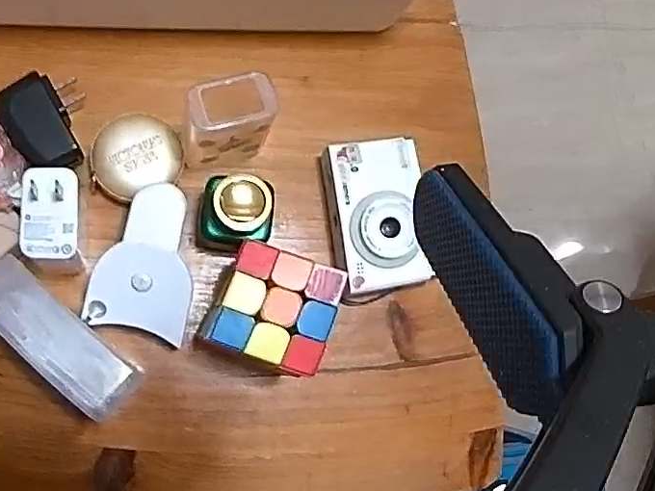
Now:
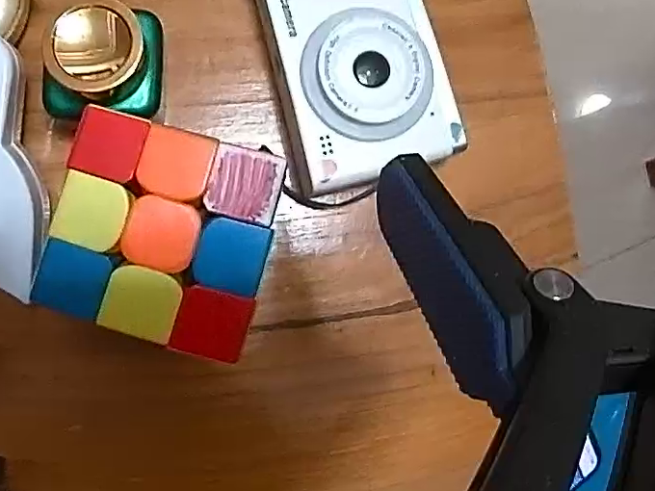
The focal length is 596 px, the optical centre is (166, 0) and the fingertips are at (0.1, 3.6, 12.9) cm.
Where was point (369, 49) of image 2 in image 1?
[390, 216]
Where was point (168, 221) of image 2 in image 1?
[286, 301]
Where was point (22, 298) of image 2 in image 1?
[177, 343]
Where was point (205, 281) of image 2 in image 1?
[302, 333]
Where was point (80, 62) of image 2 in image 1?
[243, 214]
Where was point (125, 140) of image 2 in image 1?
[266, 258]
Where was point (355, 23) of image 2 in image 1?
[384, 200]
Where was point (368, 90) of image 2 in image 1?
[387, 239]
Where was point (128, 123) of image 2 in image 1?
[267, 249]
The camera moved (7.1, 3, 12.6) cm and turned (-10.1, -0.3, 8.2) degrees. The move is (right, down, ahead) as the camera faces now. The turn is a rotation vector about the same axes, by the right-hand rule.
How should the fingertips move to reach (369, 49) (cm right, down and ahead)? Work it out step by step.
Same point in image 1: (390, 216)
Lens distortion: too large to triangulate
Depth ≈ 18.2 cm
Right of the camera ≈ 6.5 cm
Down from the camera ≈ 1.6 cm
Offset = (right, down, depth) - fingertips = (6.5, 1.6, 18.2) - (0.1, 3.6, 12.9) = (6.4, -2.0, 5.3) cm
Between the fingers? no
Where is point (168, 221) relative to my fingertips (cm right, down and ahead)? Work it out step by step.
Same point in image 1: (286, 301)
Lens distortion: too large to triangulate
Depth ≈ 13.5 cm
Right of the camera ≈ 0.0 cm
Down from the camera ≈ 5.3 cm
Offset = (right, down, depth) - fingertips = (0.0, 5.3, 13.5) - (0.1, 3.6, 12.9) = (-0.1, 1.7, 0.6) cm
Between the fingers? maybe
